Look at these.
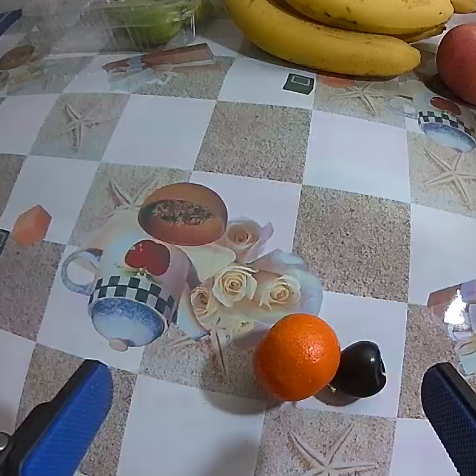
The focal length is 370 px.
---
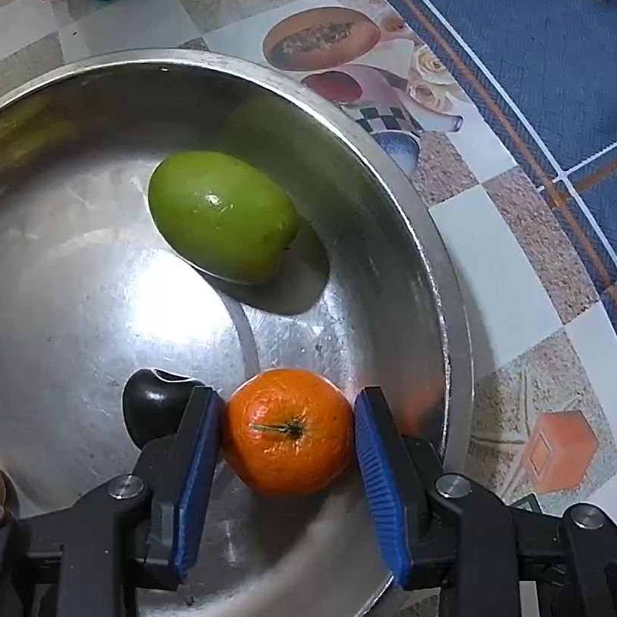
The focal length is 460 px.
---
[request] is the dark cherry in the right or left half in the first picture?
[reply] Right.
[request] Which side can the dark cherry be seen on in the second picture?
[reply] Left.
